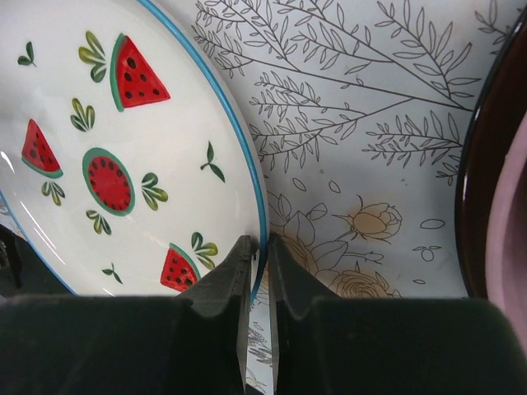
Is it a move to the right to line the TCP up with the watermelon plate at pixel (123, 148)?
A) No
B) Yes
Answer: A
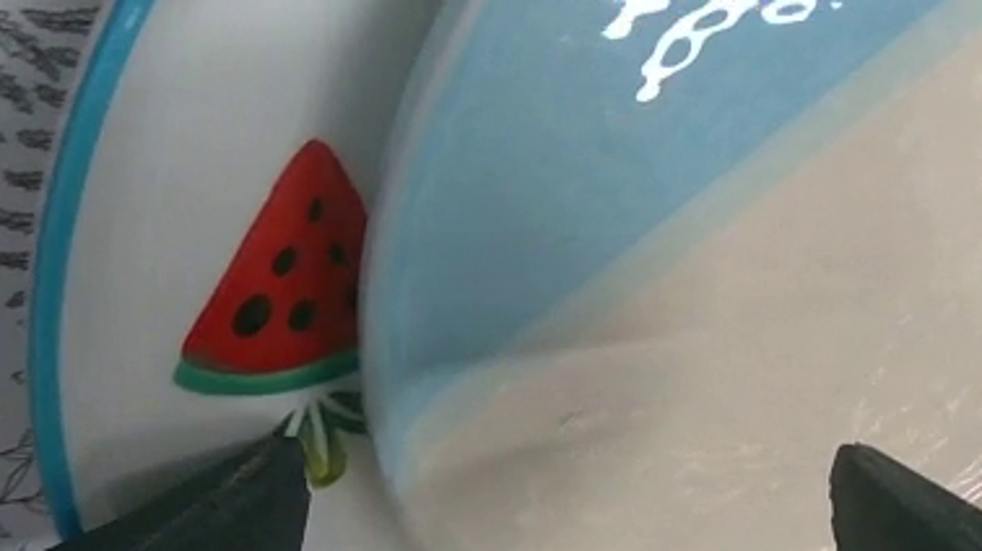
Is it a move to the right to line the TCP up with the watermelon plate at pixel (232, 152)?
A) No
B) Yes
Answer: A
